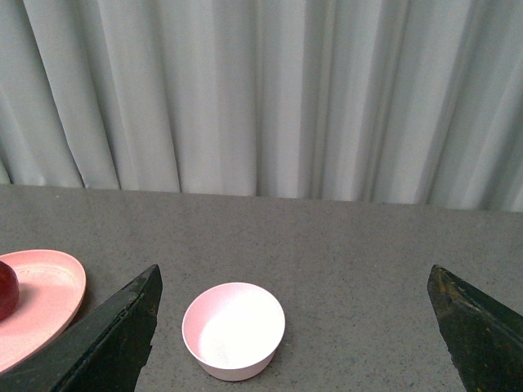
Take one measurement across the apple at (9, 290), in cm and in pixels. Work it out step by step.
Actual span ≈ 6.7 cm
Edge pixels: (9, 266), (9, 315)
Span in the image = 315 - 266 = 49 px
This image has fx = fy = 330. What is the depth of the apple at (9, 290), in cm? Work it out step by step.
Distance from the camera = focal length × actual span / span in the image = 330 × 6.7 / 49 = 45.1 cm
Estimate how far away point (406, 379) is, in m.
0.367
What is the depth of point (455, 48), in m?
0.554
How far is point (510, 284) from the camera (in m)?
0.495
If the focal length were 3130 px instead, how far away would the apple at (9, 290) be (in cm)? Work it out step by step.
Distance from the camera = focal length × actual span / span in the image = 3130 × 6.7 / 49 = 428.0 cm
